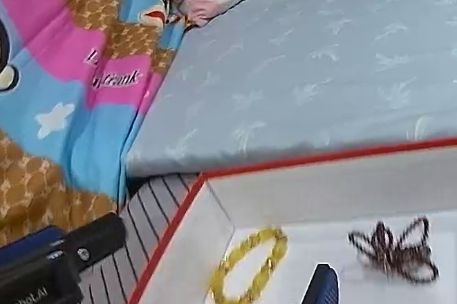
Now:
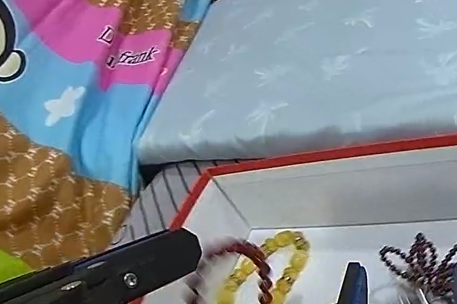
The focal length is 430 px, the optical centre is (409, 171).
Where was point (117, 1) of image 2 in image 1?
[101, 26]
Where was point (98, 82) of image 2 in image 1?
[85, 101]
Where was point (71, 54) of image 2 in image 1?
[60, 72]
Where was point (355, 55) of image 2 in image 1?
[322, 84]
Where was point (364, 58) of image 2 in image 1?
[330, 86]
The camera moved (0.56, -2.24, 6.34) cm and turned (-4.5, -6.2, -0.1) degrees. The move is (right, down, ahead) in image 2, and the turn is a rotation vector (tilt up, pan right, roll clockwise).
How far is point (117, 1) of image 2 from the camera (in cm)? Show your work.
In image 1: (101, 26)
Lens distortion: too large to triangulate
Depth by eye ~ 51.8 cm
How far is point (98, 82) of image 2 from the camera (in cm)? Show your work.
In image 1: (85, 101)
Lens distortion: too large to triangulate
Depth by eye ~ 44.6 cm
